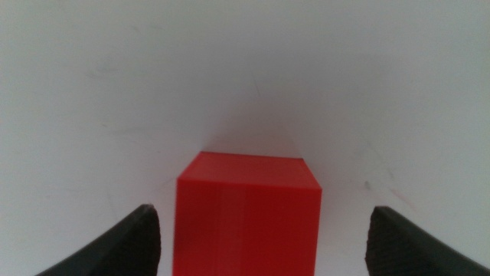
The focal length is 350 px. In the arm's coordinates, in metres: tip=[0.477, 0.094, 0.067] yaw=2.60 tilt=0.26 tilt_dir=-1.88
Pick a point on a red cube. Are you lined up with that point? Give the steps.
Red cube: pixel (246, 215)
Spot straight below the gripper: (264, 230)
Offset right in the image ≈ -0.007 m
Offset up in the image ≈ 0.005 m
Image right, in the arm's axes = (cos(yaw), sin(yaw)) = (cos(2.60), sin(2.60)) = (-0.857, 0.516)
Image up, in the arm's axes = (-sin(yaw), cos(yaw)) = (-0.516, -0.857)
Move = offset right * image right + offset up * image up = -0.007 * (-0.857, 0.516) + 0.005 * (-0.516, -0.857) = (0.003, -0.008) m
Goal = tip + move = (0.477, 0.094) + (0.003, -0.008) = (0.480, 0.086) m
Distance to move = sqrt(0.003^2 + (-0.008)^2) = 0.009 m
Lined up (within 0.02 m)? 0.009 < 0.02, so yes
